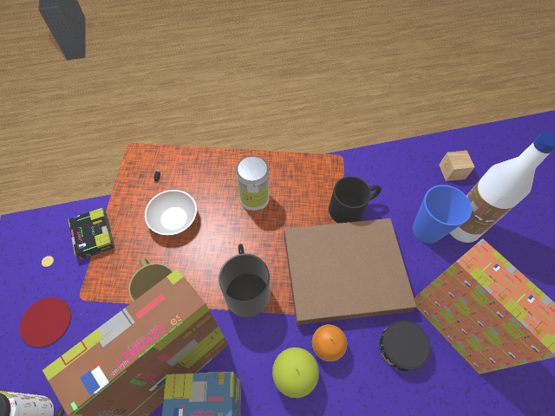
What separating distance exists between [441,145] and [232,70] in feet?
4.316

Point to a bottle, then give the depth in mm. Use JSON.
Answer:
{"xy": [503, 188], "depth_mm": 660}

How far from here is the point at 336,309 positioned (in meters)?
0.716

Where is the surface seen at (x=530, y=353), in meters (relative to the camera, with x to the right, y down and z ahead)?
(0.361, 0.207, 0.546)

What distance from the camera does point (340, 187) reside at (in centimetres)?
83.5

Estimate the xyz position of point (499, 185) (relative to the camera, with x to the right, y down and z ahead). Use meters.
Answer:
(0.384, -0.040, 0.663)

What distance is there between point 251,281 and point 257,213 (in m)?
0.157

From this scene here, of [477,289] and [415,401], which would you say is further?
[415,401]

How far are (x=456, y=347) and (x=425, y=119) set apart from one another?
1.356m

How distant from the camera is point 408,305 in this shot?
72.1 cm

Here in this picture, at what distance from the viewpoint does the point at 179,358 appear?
1.796 feet

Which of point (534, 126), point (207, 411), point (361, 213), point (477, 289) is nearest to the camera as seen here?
point (207, 411)

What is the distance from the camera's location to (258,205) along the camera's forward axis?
2.730 feet

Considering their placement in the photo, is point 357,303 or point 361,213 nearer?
point 357,303

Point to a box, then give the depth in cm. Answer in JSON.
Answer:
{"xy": [490, 311], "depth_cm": 56.9}

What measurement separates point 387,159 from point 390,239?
0.233 m

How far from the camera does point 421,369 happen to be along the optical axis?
69.9 centimetres

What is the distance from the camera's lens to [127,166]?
908 mm

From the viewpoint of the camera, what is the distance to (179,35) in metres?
2.094
